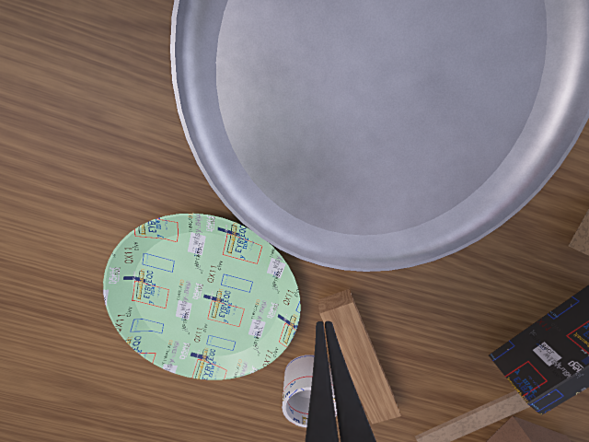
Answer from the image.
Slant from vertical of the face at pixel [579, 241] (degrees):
0
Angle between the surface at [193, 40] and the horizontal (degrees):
39
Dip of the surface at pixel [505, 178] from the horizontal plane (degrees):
28
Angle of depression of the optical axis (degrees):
70
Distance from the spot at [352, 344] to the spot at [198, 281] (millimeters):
126
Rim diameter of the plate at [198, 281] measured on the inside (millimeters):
142
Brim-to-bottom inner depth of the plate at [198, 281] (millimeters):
9
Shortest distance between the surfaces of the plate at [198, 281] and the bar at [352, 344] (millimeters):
14
